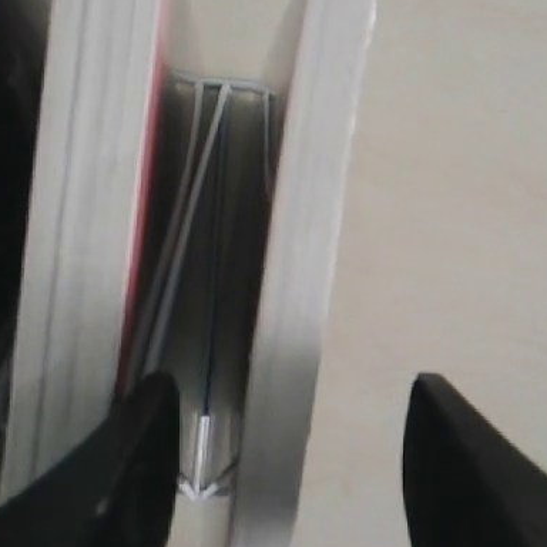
For the fingers to line up with the red-covered book located at (106,140), the hand should shift 3.1 centimetres to the left.
The gripper is lined up with the outermost dark brown book located at (306,211) once it moves 0.2 centimetres to the right and 3.5 centimetres up.
The camera sees the red-covered book located at (106,140) at a depth of 11.4 centimetres.
The forward offset of the outermost dark brown book located at (306,211) from the gripper's fingertips along the approach axis is 0.9 centimetres.
